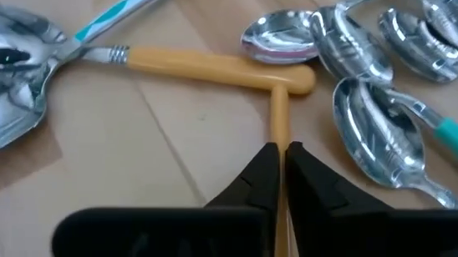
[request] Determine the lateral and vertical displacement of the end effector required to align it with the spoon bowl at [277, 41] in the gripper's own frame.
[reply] Right: 0.2 cm and up: 3.8 cm.
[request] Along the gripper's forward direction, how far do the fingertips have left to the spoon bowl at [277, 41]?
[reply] 5.0 cm.
